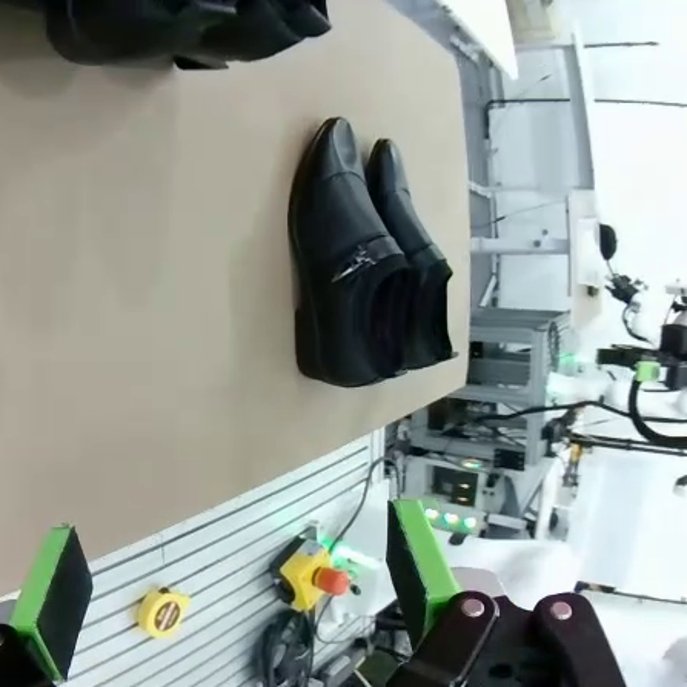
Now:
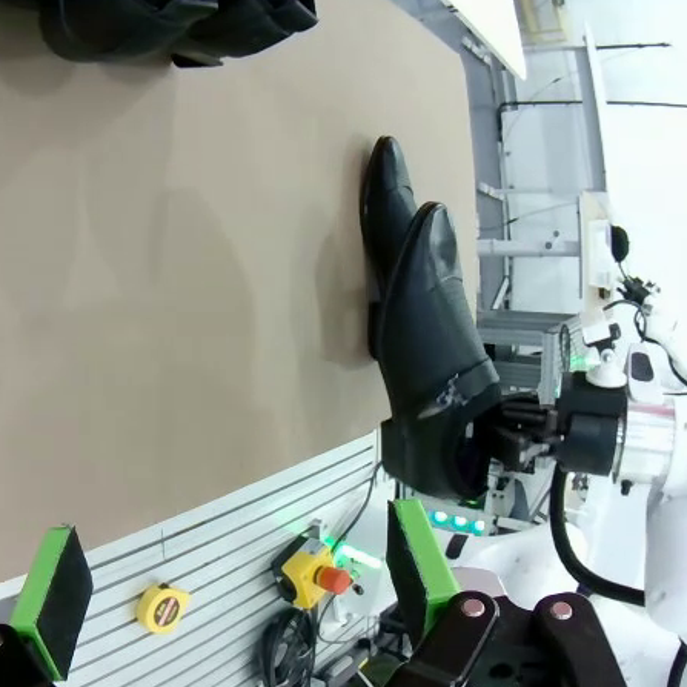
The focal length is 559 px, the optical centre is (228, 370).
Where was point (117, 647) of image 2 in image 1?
[118, 652]
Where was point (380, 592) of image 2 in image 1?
[377, 592]
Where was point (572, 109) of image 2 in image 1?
[560, 107]
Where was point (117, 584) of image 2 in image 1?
[117, 590]
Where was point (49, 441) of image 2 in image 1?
[54, 451]
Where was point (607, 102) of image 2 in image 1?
[595, 100]
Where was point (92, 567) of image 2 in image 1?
[93, 573]
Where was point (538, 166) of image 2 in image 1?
[526, 164]
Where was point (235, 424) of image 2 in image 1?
[238, 430]
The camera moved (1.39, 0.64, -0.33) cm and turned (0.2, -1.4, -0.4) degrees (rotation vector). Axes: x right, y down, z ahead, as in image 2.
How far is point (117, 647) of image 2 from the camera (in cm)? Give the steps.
In image 1: (118, 652)
Lens distortion: too large to triangulate
Depth by eye ~ 60.5 cm
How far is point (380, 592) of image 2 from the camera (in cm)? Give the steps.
In image 1: (377, 592)
Lens distortion: too large to triangulate
Depth by eye ~ 86.4 cm
